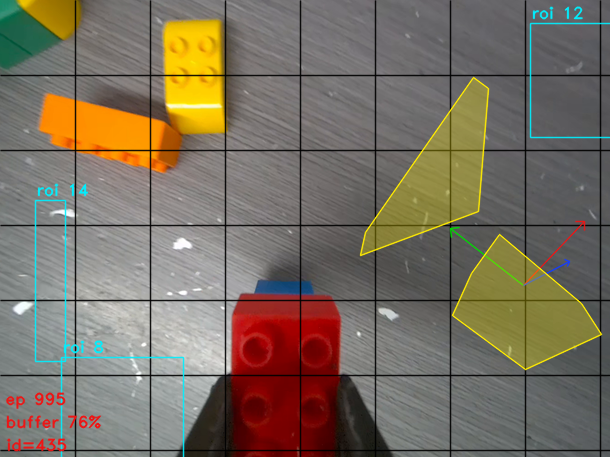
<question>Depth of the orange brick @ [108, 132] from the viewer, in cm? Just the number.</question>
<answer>15</answer>
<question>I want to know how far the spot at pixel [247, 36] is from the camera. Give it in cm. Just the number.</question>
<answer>19</answer>
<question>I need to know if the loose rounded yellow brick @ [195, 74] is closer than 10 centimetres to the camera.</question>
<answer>no</answer>
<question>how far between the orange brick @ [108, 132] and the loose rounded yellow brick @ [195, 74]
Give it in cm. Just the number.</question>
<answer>5</answer>
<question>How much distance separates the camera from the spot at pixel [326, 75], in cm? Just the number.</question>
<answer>19</answer>
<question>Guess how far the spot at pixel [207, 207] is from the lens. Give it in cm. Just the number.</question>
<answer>19</answer>
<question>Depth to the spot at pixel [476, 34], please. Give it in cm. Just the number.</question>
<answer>20</answer>
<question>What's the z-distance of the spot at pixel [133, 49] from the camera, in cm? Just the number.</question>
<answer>18</answer>
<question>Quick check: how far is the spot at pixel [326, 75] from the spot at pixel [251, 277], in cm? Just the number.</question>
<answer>13</answer>
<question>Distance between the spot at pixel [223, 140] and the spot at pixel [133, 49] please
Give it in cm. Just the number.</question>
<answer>8</answer>
